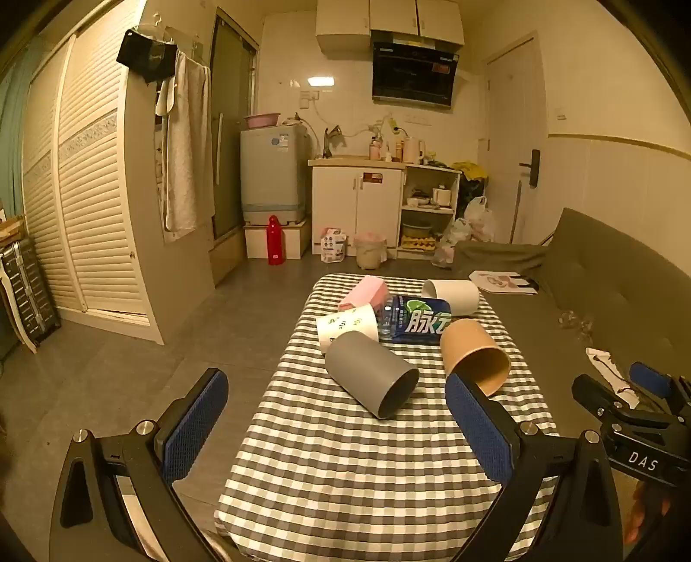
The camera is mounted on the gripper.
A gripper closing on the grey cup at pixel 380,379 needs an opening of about 6.6 centimeters.
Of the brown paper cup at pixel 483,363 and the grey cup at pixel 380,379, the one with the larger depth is the brown paper cup.
